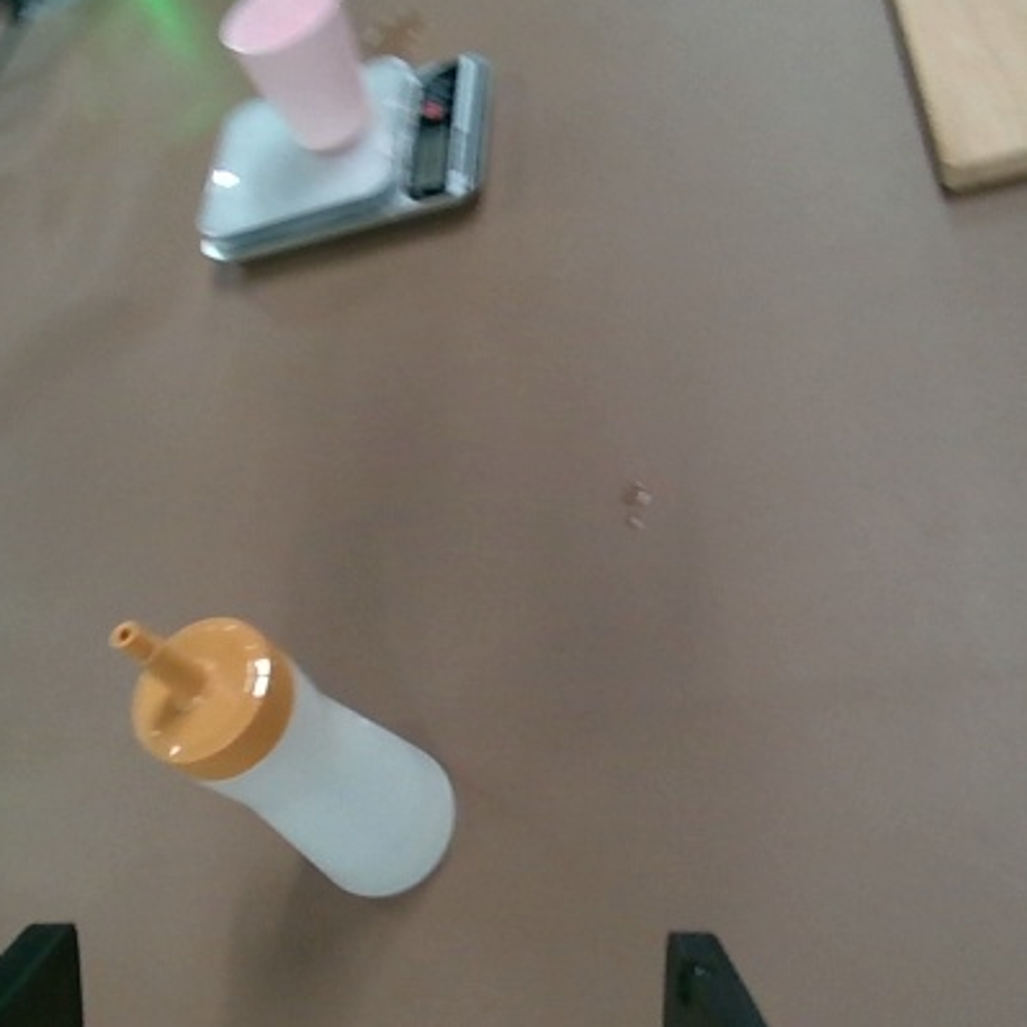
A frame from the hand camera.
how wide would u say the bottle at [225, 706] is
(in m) About 0.047 metres across.
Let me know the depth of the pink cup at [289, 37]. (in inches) About 23.5 inches from the camera.
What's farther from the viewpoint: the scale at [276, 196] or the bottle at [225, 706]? I think the scale.
